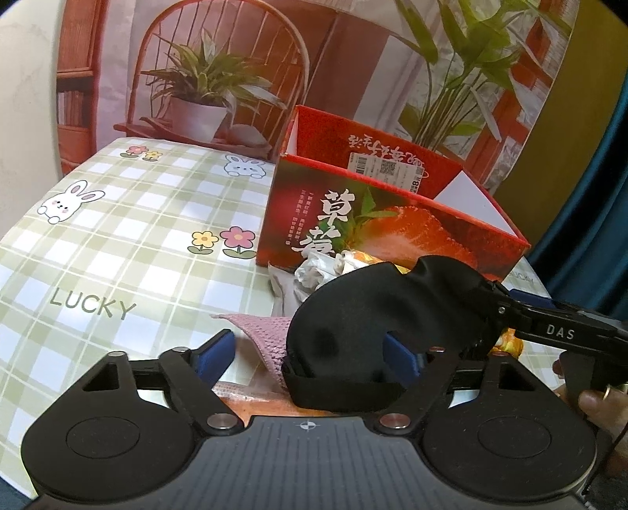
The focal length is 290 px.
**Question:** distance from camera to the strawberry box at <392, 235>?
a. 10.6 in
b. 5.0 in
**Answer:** a

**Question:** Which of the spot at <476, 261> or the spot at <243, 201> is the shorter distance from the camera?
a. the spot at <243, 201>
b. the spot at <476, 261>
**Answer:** b

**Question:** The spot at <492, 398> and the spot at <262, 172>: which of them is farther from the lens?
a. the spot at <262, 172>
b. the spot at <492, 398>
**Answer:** a

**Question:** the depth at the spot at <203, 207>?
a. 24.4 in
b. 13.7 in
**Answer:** b

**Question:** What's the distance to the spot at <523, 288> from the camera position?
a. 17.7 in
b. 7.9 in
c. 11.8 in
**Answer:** a

